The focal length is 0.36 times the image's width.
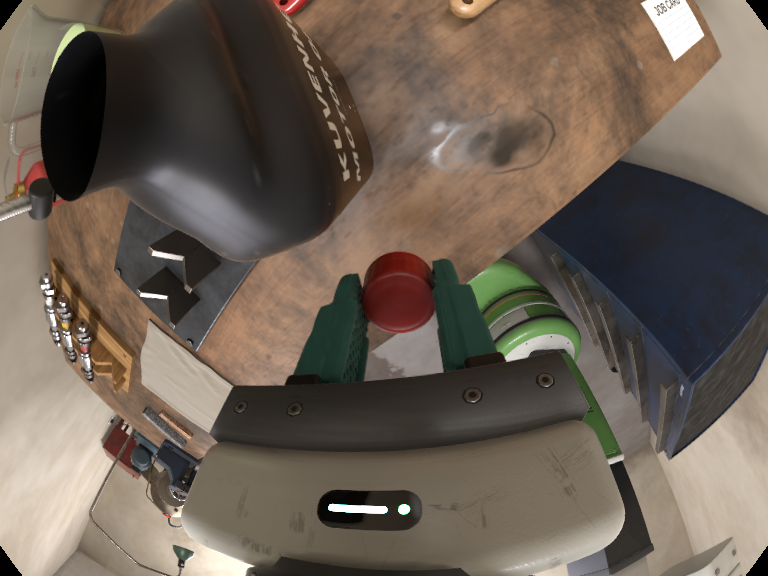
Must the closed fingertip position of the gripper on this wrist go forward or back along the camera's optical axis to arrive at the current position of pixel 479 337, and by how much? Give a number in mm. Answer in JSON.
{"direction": "back", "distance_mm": 68}

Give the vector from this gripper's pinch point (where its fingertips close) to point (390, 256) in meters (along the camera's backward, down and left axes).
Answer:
(0.009, -0.017, 0.005)

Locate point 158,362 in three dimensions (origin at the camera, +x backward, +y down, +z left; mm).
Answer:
(-375, 135, 407)

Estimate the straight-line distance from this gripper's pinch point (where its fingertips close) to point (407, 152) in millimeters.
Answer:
127

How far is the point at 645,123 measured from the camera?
161 mm

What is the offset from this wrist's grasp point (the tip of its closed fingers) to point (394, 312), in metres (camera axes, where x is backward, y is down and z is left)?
(0.012, 0.012, 0.003)

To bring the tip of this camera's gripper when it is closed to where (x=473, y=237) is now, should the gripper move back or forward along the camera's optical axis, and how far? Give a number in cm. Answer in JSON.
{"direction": "forward", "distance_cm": 9.1}

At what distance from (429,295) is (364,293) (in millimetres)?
32

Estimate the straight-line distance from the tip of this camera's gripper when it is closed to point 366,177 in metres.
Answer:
0.07

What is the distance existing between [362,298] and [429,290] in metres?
0.03

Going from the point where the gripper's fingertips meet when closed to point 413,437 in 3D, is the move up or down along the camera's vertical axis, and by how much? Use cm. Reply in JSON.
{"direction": "down", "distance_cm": 3.0}

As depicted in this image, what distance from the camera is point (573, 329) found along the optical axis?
0.77 m

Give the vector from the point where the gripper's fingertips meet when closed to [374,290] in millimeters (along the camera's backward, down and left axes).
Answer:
(18, 1, 13)

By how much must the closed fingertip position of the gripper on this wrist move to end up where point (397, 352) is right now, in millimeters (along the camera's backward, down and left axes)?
(-1335, 351, -65)

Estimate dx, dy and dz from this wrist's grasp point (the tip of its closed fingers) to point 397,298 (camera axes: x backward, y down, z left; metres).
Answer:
(0.016, 0.005, 0.002)

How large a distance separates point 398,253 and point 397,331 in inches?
1.63

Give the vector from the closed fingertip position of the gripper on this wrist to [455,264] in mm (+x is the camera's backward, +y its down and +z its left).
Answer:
(-106, -23, -60)

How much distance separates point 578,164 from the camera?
198 mm

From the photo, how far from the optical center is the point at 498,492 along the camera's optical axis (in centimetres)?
3.6

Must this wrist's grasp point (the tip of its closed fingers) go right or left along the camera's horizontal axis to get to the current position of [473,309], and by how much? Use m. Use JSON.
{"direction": "right", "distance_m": 0.025}
